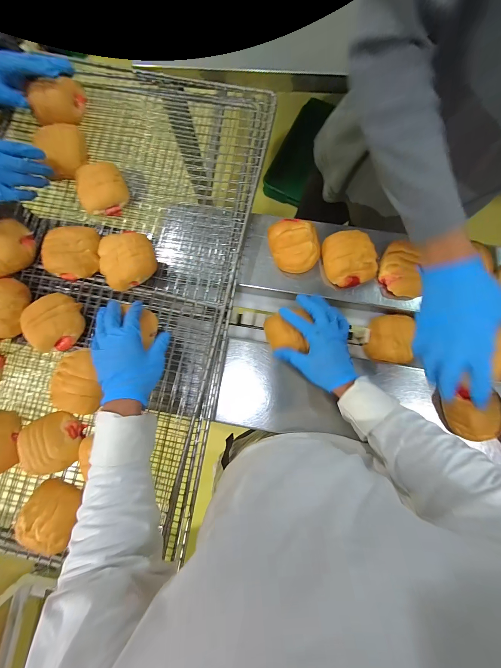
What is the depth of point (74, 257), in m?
0.434
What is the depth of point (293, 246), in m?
0.468
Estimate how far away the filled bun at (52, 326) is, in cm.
45.2
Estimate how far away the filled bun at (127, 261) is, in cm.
46.1
